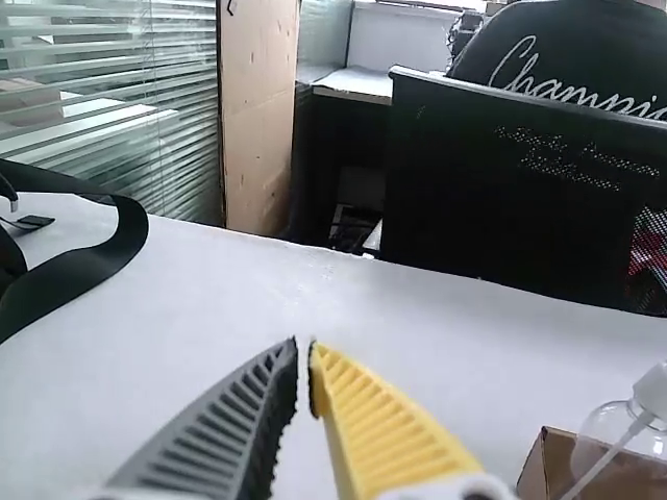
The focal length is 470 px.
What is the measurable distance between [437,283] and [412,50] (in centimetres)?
173.8

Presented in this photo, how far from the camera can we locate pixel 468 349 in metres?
0.401

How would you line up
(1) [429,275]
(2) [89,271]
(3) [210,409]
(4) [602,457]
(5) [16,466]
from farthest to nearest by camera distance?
(1) [429,275] > (2) [89,271] > (5) [16,466] > (4) [602,457] > (3) [210,409]

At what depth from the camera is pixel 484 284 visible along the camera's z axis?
0.498 meters

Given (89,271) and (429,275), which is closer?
(89,271)

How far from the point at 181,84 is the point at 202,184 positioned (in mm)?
230

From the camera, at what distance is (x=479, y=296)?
47.7 centimetres

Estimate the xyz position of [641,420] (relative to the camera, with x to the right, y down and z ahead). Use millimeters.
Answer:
(134, 74, 205)

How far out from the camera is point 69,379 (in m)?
0.330

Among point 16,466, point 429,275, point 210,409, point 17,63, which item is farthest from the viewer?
point 17,63

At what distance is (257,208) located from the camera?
1.326 m

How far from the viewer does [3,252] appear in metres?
0.410

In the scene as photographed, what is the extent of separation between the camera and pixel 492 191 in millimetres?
524

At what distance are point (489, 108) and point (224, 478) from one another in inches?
17.30

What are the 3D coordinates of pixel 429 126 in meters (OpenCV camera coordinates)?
(0.102, -0.132, 0.501)

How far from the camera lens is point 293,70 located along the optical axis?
1367 mm

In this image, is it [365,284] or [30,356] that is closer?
[30,356]

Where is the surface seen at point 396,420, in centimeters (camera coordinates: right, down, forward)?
(1.3, 3.5, 9.6)

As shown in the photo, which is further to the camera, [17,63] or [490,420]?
[17,63]

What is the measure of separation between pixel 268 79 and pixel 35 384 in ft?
3.420

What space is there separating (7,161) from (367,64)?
182.9cm

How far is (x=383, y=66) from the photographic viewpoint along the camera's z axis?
2025 mm
